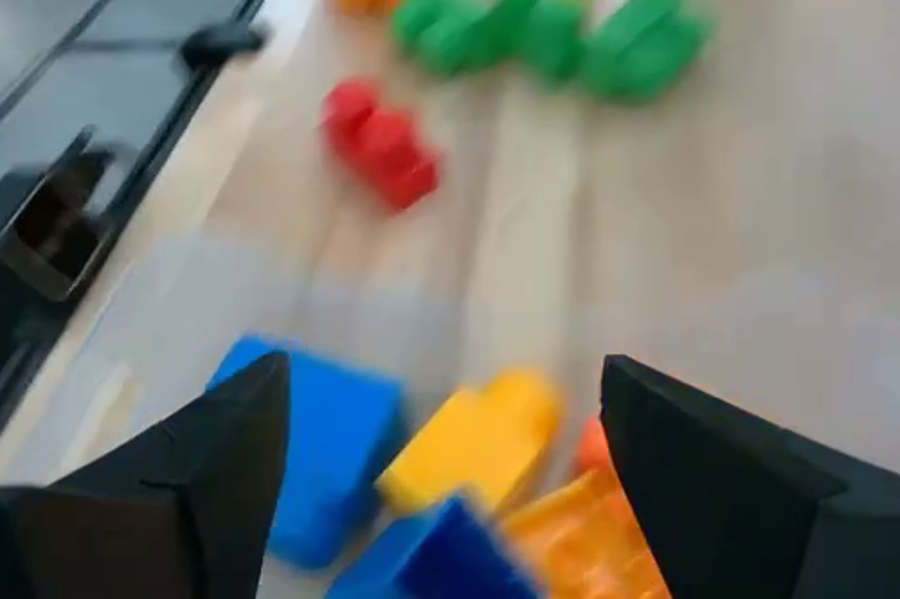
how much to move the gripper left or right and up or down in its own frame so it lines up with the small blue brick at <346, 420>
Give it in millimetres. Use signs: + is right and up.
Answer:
-26, -48
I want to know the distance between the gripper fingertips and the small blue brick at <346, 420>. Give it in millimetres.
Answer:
78
